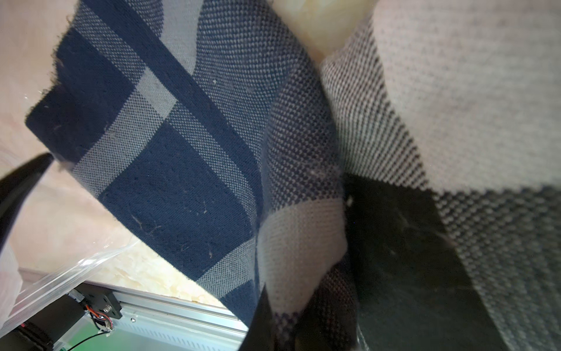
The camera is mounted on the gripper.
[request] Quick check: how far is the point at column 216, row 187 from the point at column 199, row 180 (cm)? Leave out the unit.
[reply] 1.5
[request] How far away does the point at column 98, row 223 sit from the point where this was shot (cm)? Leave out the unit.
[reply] 27.7
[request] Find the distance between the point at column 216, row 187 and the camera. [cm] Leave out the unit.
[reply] 13.9
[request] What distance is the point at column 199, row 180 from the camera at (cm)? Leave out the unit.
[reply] 14.2
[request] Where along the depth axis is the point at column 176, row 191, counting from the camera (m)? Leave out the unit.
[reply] 0.153
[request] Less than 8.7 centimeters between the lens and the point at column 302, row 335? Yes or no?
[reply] Yes
